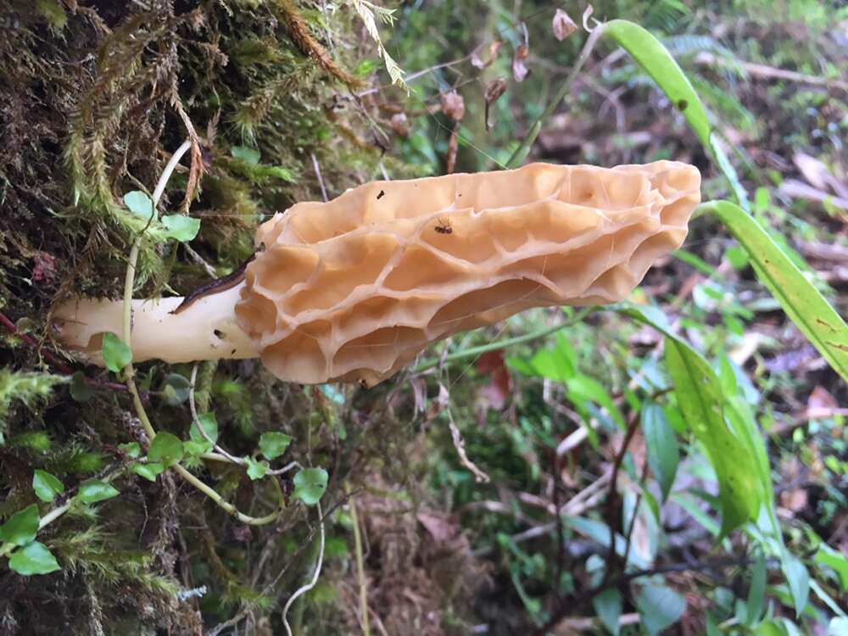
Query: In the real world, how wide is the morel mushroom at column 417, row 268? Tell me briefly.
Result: Looks like 3.2 cm.
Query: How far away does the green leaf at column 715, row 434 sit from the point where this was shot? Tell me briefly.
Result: Roughly 26.2 cm.
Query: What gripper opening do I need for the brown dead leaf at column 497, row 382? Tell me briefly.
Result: Best guess: 1.3 cm.
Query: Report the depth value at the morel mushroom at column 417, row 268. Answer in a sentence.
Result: The depth is 18.4 cm.
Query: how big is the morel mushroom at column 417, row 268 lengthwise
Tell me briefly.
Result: Roughly 12.7 cm at its longest.
